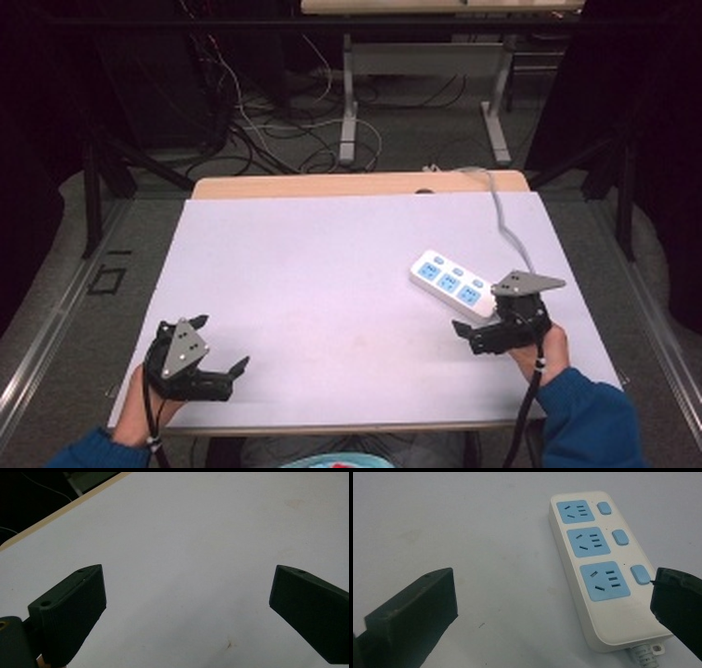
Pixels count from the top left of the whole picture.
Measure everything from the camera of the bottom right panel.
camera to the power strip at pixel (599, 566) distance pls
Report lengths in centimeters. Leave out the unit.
17.5
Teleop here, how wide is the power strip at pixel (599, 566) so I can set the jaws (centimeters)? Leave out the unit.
7.3
